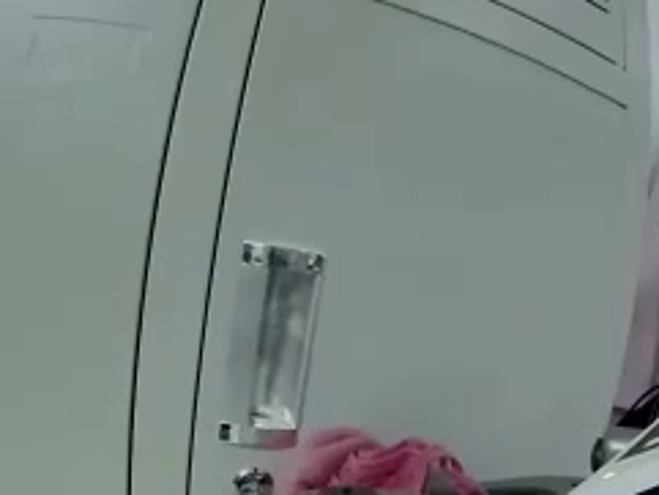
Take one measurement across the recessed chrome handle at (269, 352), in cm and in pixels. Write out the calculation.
Physical size ≈ 10.7 cm
Endpoints: (255, 446), (285, 246)
Apparent size = √((285 - 255)² + (446 - 246)²) = 202 px
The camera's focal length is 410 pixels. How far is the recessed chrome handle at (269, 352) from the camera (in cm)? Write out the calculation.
Depth = focal length × physical size / apparent size = 410 × 10.7 / 202 = 21.7 cm
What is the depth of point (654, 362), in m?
0.738
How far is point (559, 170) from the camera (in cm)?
24.3
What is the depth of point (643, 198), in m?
0.266
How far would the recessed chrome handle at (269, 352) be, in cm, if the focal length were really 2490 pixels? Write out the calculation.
Depth = focal length × physical size / apparent size = 2490 × 10.7 / 202 = 131.9 cm
